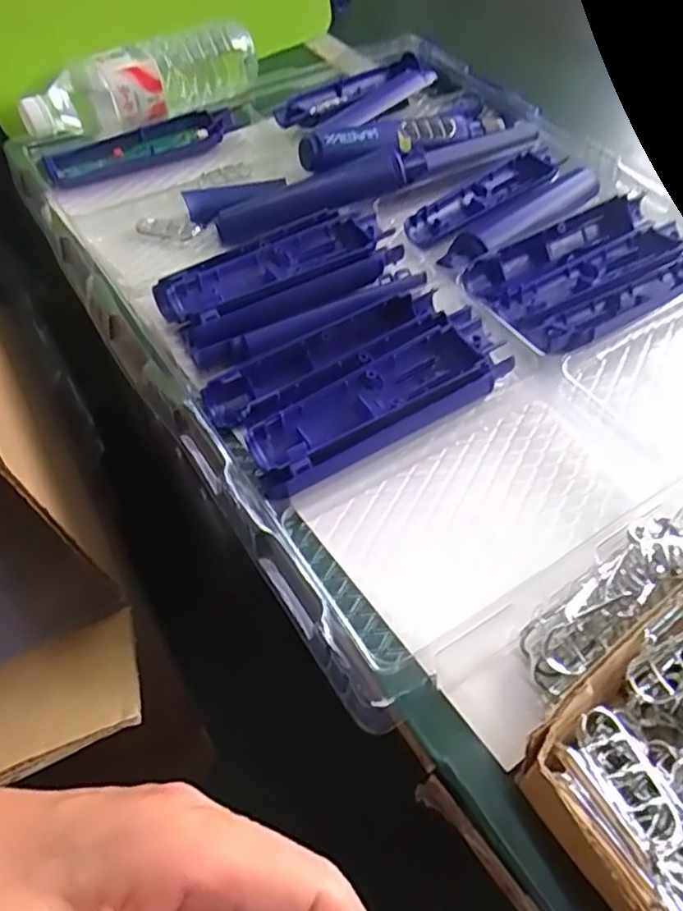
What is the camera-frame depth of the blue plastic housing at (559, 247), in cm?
48.0
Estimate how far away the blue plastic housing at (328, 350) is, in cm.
41.2
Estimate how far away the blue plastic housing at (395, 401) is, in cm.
38.6
